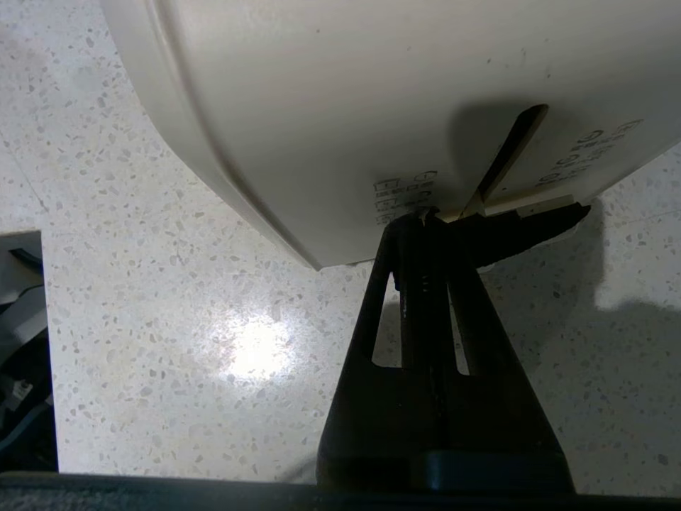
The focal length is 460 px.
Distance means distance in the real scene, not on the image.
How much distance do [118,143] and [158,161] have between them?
0.022 meters

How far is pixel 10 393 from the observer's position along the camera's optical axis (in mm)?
844

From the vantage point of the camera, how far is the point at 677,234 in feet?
0.697

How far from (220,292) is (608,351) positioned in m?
0.192

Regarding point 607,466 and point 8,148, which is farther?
point 8,148

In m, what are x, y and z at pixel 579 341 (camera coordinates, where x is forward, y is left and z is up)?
(0.212, -0.117, -0.042)

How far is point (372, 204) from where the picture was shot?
4.07 inches

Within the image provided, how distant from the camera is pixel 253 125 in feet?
0.225

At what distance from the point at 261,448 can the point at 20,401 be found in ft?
2.733

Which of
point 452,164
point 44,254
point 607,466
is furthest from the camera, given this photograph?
point 44,254

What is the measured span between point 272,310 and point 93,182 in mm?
110

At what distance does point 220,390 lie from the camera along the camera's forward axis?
0.223m

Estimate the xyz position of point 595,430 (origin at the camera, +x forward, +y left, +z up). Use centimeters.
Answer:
(20.8, -12.3, -8.4)

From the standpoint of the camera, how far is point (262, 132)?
7.0cm

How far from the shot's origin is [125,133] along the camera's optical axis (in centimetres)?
23.5

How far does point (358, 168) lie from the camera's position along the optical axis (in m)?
0.083

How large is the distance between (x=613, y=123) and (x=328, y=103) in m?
0.058

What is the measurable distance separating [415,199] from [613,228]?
6.37 inches

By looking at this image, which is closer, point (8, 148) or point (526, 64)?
point (526, 64)

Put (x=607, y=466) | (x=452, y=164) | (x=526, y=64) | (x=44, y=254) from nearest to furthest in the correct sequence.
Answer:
(x=526, y=64), (x=452, y=164), (x=607, y=466), (x=44, y=254)

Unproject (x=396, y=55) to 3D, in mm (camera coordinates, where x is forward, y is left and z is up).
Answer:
(60, -8, 27)

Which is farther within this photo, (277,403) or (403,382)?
(277,403)

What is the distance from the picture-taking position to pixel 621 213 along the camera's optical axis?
0.707 ft
